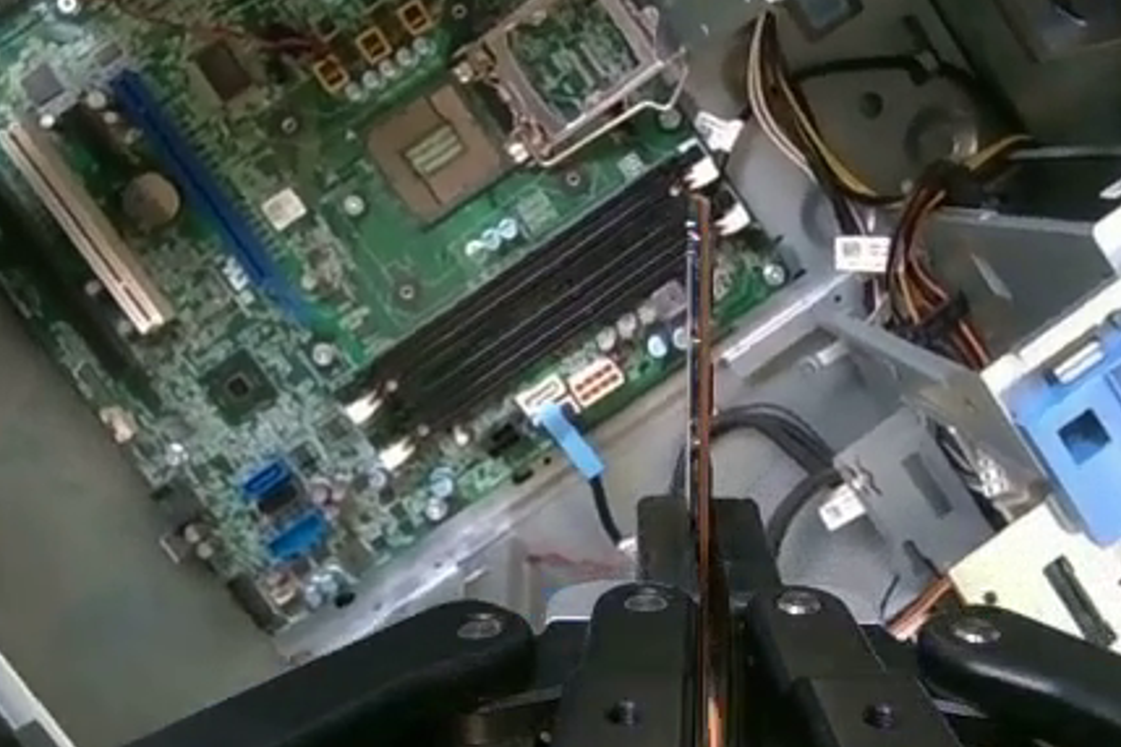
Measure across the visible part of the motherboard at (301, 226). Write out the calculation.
True size ~ 24.6 cm
Edges: (73, 379), (636, 3)
Size in the image = sqrt((636 - 73)**2 + (379 - 3)**2) = 677 px
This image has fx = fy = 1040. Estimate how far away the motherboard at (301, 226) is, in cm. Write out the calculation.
Depth = focal length * true size / size in the image = 1040 * 24.6 / 677 = 37.8 cm
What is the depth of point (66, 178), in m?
0.364
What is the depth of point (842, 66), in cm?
40.1
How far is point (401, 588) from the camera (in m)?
0.397
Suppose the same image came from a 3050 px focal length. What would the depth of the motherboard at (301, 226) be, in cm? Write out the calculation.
Depth = focal length * true size / size in the image = 3050 * 24.6 / 677 = 110.8 cm
